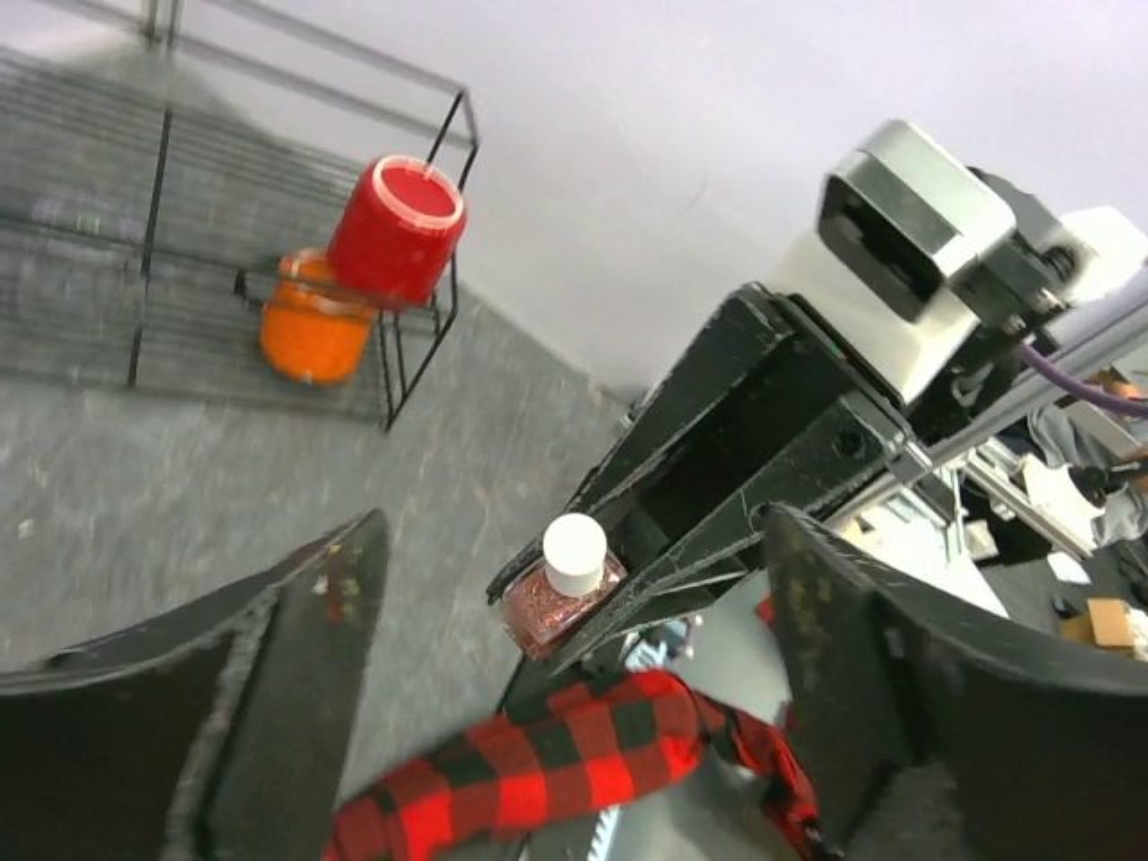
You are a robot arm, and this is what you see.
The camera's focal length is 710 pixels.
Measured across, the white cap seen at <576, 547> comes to 1.6 centimetres.
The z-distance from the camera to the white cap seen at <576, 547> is 18.1 centimetres.
